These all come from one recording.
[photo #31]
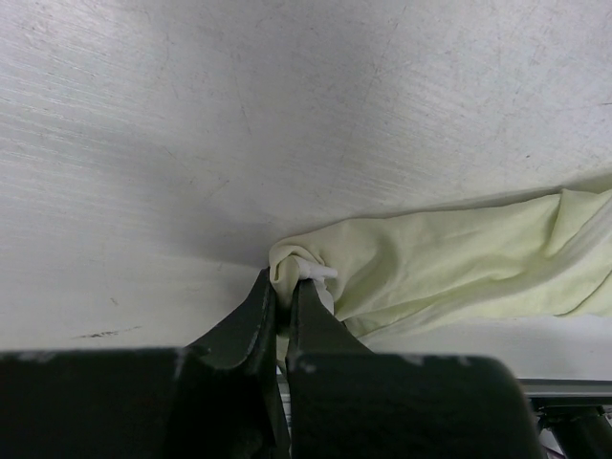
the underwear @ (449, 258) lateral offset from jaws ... Right 0.065 meters
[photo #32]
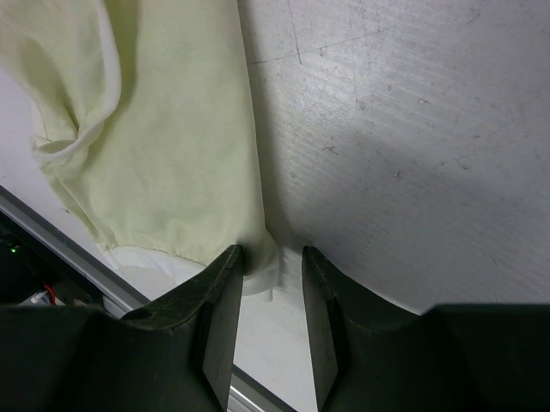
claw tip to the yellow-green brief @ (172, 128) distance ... 0.068 meters
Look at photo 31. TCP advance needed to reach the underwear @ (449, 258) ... 0.010 meters
